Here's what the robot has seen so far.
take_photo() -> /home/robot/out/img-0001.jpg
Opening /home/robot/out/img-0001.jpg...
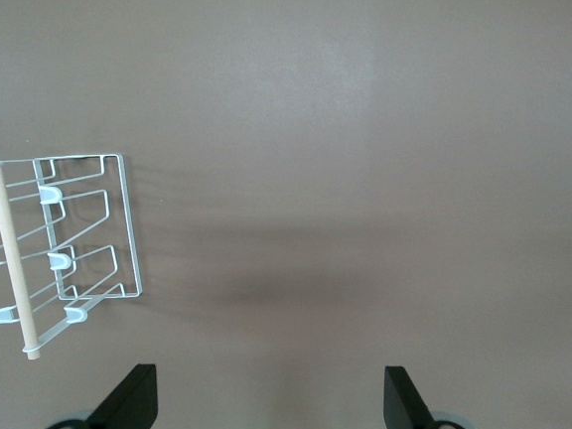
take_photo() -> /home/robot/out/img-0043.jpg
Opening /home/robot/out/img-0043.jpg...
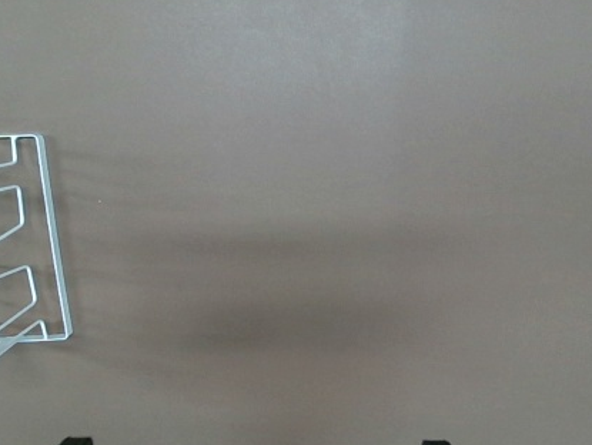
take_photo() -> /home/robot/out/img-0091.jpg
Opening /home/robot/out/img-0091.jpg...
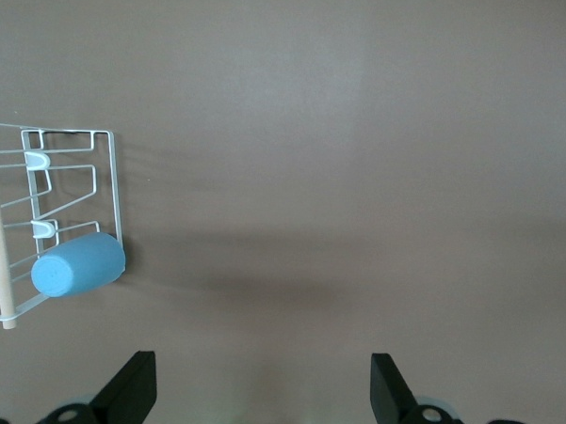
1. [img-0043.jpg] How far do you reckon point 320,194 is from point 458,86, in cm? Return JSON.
{"answer_cm": 18.3}
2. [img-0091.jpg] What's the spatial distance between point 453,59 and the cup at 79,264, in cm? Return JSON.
{"answer_cm": 60.4}
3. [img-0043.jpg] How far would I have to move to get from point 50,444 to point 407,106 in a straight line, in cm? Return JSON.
{"answer_cm": 58.0}
